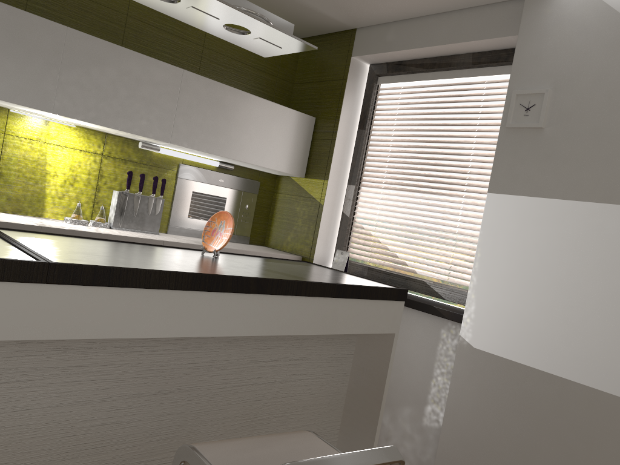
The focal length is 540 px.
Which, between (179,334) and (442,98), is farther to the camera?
(442,98)

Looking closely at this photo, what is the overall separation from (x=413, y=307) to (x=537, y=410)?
2.72 ft

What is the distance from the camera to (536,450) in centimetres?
235

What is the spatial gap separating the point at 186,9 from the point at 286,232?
2209mm

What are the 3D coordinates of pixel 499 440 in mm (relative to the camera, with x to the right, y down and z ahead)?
(873, 957, 2470)

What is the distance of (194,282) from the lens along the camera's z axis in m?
1.60

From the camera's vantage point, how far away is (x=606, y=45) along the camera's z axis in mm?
2334

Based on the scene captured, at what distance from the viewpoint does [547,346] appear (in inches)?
93.2

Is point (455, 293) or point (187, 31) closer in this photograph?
point (455, 293)

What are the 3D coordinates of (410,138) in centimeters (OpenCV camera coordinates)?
(225, -210, 1199)

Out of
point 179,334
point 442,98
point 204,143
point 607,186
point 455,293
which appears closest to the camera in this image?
point 179,334

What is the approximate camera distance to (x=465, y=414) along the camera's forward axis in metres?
2.61

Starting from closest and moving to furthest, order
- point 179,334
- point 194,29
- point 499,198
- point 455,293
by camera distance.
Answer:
point 179,334
point 499,198
point 455,293
point 194,29

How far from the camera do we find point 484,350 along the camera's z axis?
258 cm

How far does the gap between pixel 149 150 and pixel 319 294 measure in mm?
1813

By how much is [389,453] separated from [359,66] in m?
2.94

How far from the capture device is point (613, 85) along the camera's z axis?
229 cm

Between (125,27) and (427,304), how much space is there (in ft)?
7.73

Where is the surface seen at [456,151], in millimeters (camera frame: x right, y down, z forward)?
(3282, -1828, 12053)

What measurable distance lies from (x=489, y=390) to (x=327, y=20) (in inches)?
98.2

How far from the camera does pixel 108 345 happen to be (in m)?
1.66

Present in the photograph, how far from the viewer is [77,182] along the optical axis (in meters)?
3.09

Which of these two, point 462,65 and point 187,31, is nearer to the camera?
point 462,65
